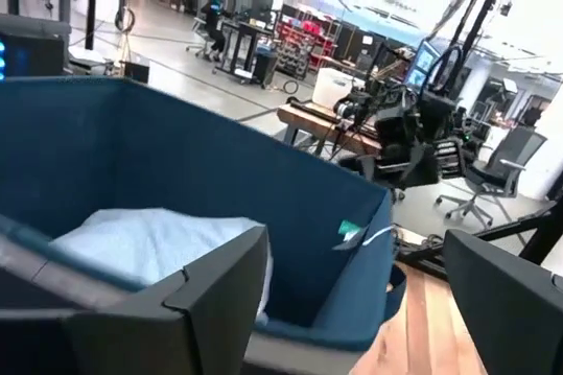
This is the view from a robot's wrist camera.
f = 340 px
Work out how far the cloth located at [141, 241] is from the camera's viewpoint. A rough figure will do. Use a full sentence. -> Looking through the camera, the cloth located at [141, 241] is about 38cm away.
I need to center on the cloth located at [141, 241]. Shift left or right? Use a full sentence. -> Horizontally, the cloth located at [141, 241] is offset from the gripper to the left.
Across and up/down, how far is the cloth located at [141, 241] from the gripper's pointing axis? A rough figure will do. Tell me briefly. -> Move 22cm left and 13cm down.
